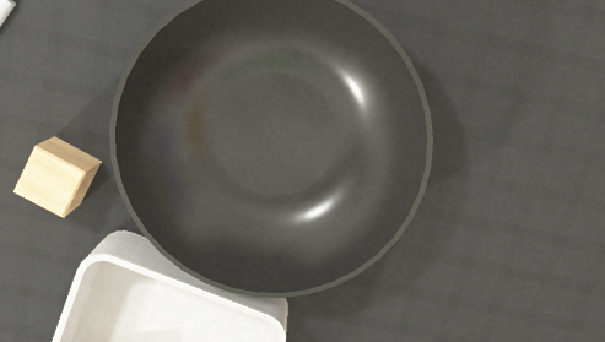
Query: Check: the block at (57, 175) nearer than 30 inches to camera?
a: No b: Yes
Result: b
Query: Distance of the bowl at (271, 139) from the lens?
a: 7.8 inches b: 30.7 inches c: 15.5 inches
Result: c
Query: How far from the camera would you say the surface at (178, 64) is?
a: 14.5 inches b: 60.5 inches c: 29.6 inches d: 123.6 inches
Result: a
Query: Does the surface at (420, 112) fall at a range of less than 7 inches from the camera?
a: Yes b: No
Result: b
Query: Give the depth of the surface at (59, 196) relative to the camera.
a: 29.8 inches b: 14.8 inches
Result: b
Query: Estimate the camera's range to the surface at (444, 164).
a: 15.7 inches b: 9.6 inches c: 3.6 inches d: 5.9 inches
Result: a
